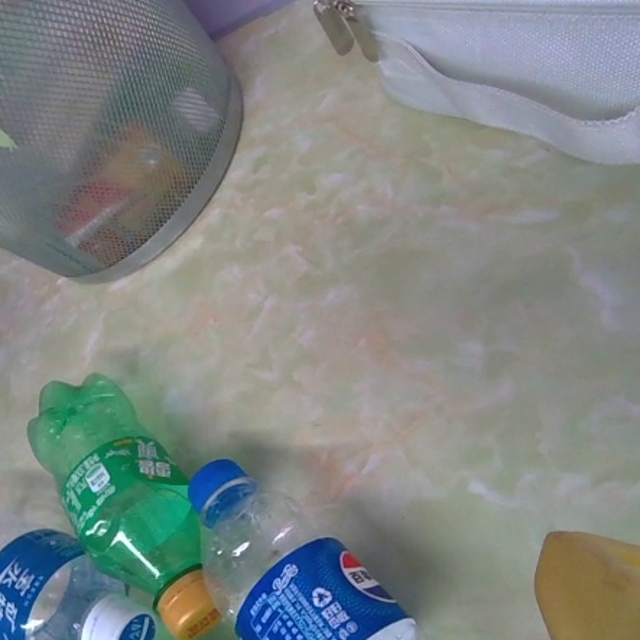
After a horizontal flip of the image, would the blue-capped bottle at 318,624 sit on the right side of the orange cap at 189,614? no
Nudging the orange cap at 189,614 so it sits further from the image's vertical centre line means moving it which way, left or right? left
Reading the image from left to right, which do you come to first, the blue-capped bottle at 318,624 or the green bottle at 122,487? the green bottle
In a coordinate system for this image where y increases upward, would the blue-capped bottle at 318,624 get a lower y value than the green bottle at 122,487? yes
